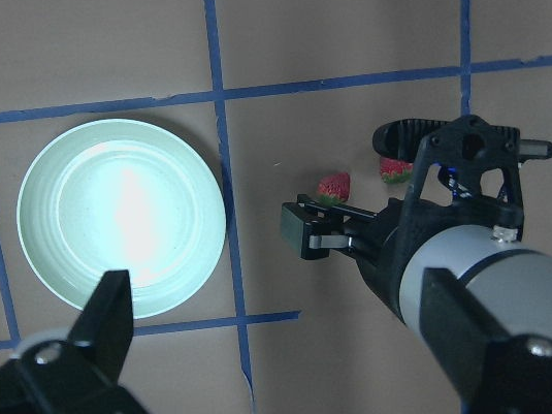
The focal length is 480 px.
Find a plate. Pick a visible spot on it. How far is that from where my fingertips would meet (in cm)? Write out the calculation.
Where the fingertips would meet: at (275, 281), depth ≈ 15.9 cm
Plate: at (119, 194), depth ≈ 46.9 cm
Forward = object depth − fingertip depth = 46.9 − 15.9 = 31.0 cm
Right of the fingertips ≈ -12.9 cm
Down from the fingertips ≈ -1.0 cm
Distance = √(forward² + right² + down²) = √(31.0² + (-12.9)² + (-1.0)²) = 33.6 cm
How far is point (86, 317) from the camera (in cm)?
11.5
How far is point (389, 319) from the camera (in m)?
0.511
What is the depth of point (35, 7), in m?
0.439
